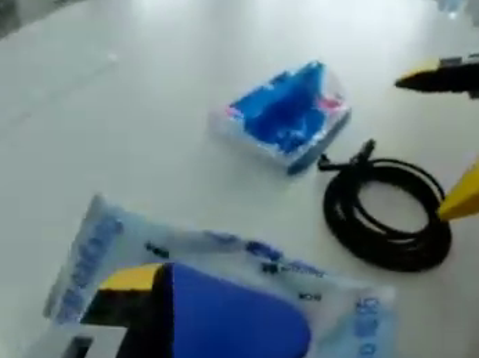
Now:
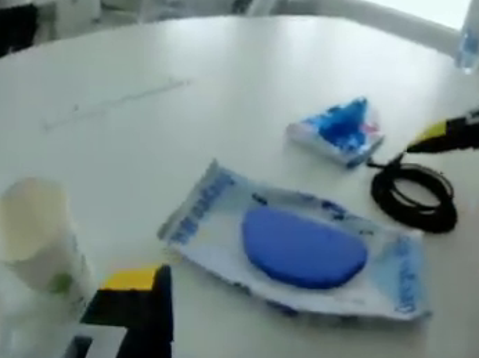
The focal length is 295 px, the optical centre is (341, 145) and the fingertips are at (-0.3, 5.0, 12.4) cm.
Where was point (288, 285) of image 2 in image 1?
out of view
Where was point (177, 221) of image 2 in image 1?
[60, 295]
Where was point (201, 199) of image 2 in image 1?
[82, 261]
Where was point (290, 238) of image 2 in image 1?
[197, 316]
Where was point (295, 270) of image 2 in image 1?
out of view
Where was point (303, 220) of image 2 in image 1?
[218, 281]
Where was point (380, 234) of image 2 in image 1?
[331, 297]
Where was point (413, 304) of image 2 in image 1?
out of view
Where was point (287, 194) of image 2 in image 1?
[195, 237]
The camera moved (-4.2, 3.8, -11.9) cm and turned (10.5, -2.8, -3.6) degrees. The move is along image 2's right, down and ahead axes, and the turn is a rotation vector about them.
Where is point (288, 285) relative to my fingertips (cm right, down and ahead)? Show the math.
Same point in image 1: out of view, so can't triangulate
Depth ≈ 19.6 cm
Right of the camera ≈ -3.9 cm
Down from the camera ≈ 10.3 cm
Offset = (right, down, depth) - fingertips = (-3.9, 10.3, 19.6) - (-0.3, 5.0, 12.4) = (-3.6, 5.3, 7.2) cm
If I closed now, would that point be between the fingertips? no
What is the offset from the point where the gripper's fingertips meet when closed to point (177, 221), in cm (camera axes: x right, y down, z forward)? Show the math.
Same point in image 1: (60, 295)
Lens distortion: too large to triangulate
Depth ≈ 20.9 cm
Right of the camera ≈ -13.4 cm
Down from the camera ≈ 6.3 cm
Offset = (right, down, depth) - fingertips = (-13.4, 6.3, 20.9) - (-0.3, 5.0, 12.4) = (-13.1, 1.3, 8.5) cm
If I closed now, would that point be between the fingertips? no
